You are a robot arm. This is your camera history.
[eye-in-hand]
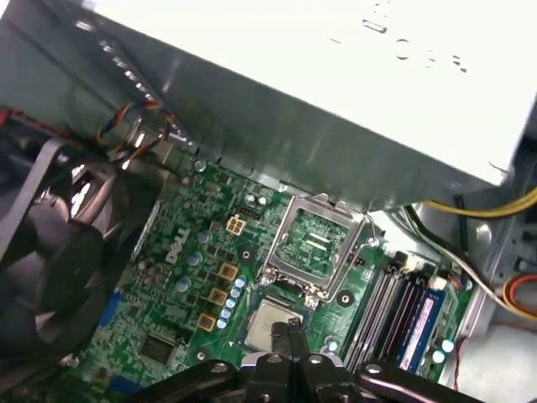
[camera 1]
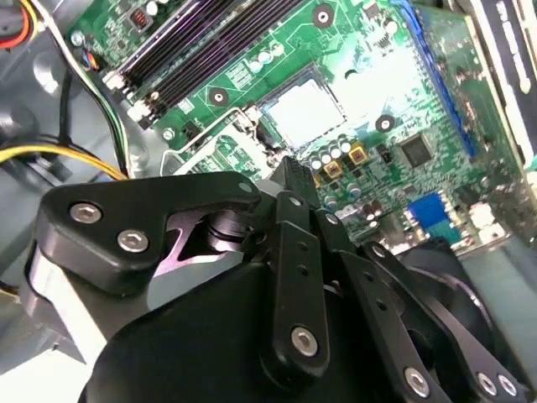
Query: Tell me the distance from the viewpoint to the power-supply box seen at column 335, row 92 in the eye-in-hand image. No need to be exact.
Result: 10 centimeters
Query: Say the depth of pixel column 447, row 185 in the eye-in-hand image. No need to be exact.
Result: 11 centimeters
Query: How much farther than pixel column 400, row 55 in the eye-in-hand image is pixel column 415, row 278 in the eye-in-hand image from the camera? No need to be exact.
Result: 12 centimeters
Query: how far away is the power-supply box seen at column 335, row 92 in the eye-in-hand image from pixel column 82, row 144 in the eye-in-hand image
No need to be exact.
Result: 12 centimeters
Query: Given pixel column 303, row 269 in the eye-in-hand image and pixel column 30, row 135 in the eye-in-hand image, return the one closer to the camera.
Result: Pixel column 30, row 135 in the eye-in-hand image
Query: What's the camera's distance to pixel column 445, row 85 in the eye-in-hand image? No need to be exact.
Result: 10 centimeters
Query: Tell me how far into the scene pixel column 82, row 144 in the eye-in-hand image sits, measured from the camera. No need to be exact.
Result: 15 centimeters
